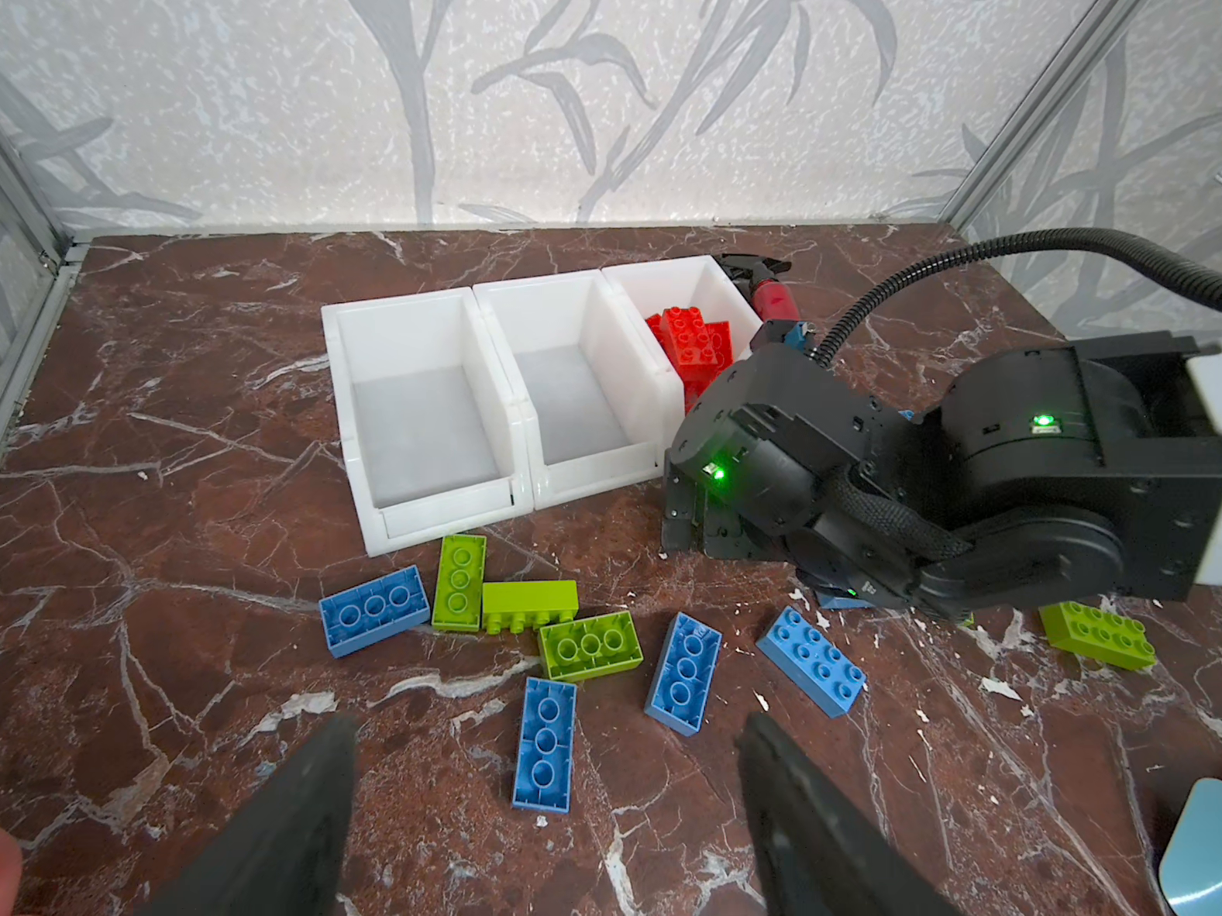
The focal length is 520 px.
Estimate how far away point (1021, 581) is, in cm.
18.3
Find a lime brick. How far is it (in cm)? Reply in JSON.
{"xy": [592, 646], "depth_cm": 35.1}
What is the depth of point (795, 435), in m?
0.215
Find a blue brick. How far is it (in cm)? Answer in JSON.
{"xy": [793, 642], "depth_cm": 36.6}
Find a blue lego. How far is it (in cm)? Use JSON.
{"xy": [545, 746], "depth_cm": 31.5}
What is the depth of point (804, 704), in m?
0.362
